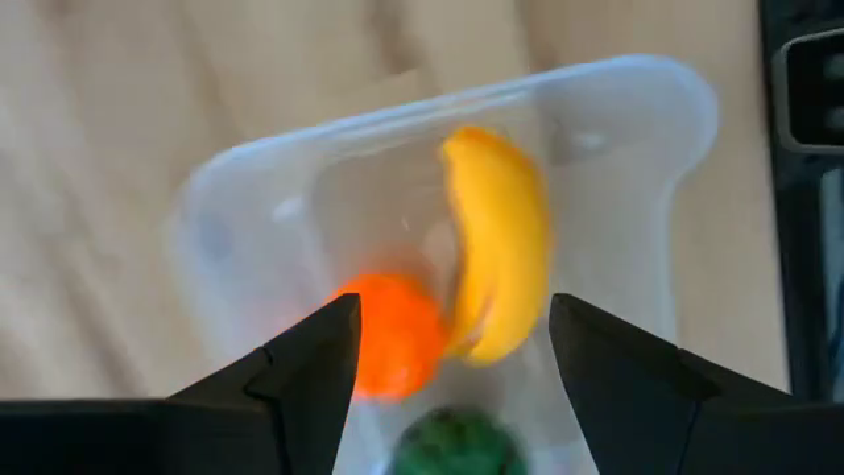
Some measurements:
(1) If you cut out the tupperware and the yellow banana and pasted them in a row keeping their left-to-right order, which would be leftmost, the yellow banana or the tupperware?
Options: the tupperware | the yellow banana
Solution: the tupperware
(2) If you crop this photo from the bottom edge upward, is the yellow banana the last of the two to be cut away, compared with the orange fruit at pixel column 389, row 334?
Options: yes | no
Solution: yes
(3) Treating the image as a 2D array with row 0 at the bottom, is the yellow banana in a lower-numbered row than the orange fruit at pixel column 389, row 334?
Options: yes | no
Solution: no
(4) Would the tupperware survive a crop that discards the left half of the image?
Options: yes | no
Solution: no
